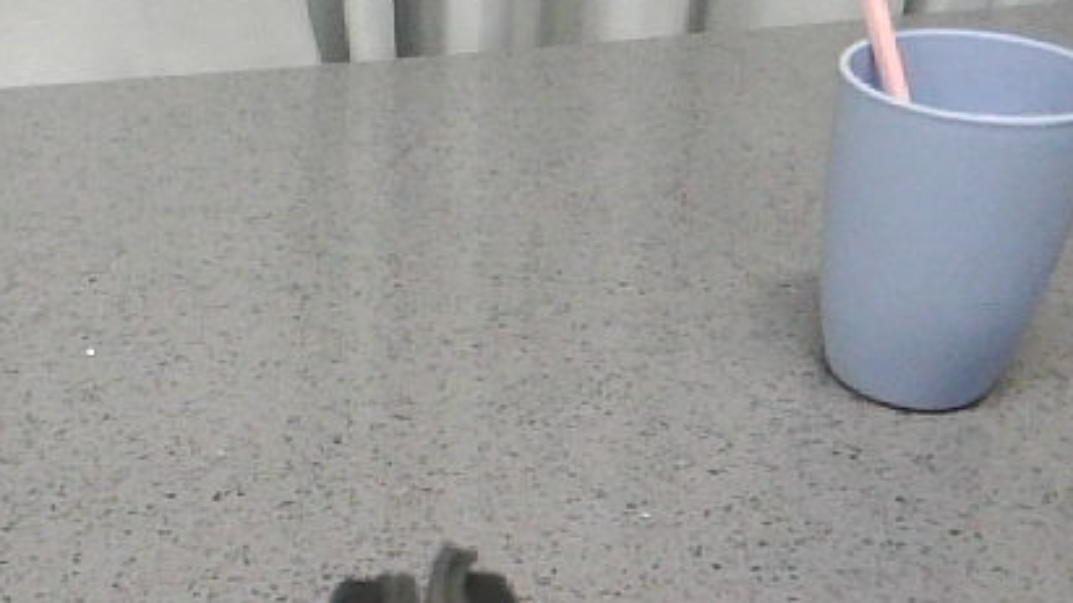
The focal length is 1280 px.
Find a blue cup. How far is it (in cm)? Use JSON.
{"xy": [956, 184], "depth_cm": 35.9}
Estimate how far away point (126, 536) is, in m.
0.367
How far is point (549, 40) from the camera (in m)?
0.770
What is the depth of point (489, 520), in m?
0.371
